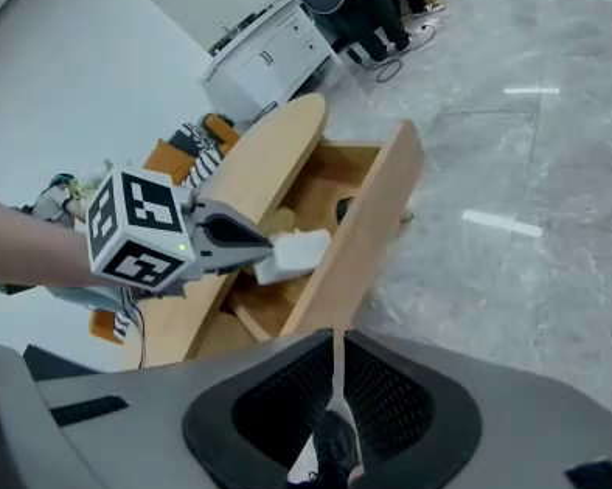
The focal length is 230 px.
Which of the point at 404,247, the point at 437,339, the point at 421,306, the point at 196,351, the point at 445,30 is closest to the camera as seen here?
the point at 196,351

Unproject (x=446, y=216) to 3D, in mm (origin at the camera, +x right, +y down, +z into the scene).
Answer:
(402, -74, 597)

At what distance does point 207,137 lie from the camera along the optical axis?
1487mm

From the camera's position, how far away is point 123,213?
148mm

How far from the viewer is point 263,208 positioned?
1.219ft

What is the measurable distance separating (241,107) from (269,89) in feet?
0.980

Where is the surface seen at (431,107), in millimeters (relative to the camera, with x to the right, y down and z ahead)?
(531, -587, 819)

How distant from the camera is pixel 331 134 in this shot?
128.6 centimetres

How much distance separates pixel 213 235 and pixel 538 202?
0.715 meters

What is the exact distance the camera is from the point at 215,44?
1.733m

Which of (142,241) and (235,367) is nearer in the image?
(235,367)

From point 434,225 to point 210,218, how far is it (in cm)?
59.3

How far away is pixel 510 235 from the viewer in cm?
45.2

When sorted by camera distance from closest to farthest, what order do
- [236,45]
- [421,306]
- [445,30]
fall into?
[421,306], [445,30], [236,45]

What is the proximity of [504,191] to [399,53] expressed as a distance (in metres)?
1.359

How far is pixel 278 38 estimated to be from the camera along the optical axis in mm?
1496

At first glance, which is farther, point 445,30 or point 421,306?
point 445,30

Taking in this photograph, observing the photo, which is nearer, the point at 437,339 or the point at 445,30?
the point at 437,339

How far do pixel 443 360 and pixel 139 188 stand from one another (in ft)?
0.731

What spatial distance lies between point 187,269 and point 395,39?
179.1cm

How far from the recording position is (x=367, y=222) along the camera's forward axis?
304mm

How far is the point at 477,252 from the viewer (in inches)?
19.66

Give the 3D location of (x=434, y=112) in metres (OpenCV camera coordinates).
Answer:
(0.529, -0.550, 0.797)
